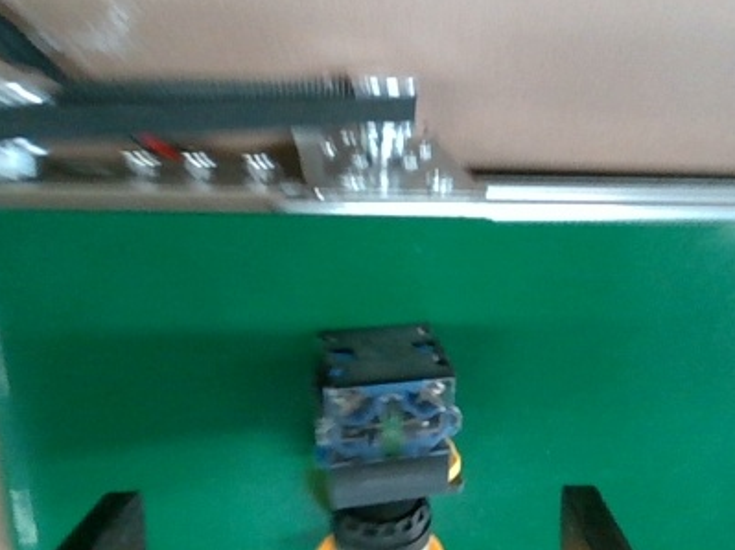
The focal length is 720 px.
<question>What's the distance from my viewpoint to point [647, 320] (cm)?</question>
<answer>Approximately 21.7 cm.</answer>
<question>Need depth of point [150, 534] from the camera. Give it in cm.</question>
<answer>Around 22.0 cm.</answer>
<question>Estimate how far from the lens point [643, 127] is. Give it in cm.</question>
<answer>I'd say 26.4 cm.</answer>
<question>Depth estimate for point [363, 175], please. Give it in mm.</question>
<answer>204 mm from the camera.</answer>
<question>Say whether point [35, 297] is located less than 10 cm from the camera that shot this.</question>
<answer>No.</answer>
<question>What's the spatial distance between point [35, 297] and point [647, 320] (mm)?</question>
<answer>Straight line: 173 mm.</answer>
